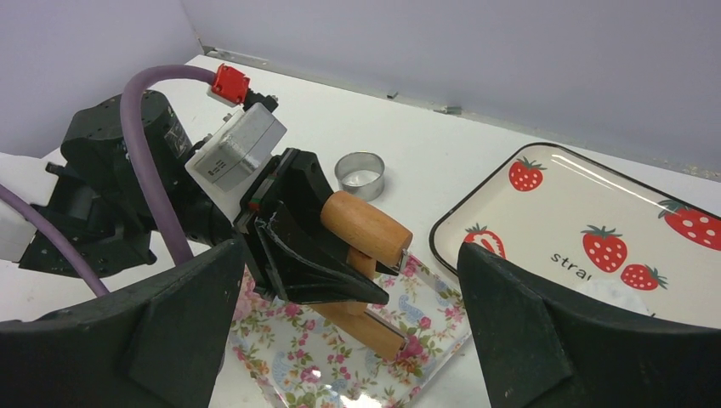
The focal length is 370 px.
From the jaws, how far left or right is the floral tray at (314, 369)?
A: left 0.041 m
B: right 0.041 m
A
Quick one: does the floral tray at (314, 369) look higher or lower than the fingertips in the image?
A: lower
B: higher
A
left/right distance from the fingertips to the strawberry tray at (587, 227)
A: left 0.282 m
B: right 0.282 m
B
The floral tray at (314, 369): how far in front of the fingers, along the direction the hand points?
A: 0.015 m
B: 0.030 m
B
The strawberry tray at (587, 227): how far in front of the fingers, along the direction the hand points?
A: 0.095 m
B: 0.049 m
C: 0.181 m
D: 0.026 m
C
